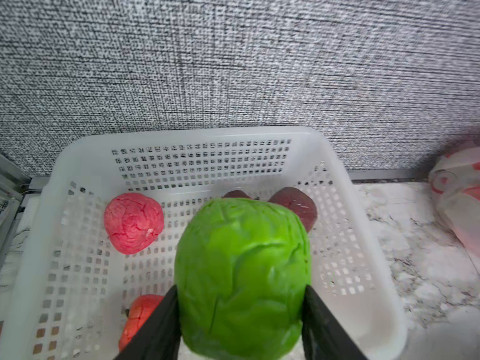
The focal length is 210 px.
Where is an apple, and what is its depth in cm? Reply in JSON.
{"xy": [242, 278], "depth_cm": 7.5}
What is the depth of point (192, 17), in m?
0.197
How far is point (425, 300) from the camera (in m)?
0.319
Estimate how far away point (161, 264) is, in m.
0.286
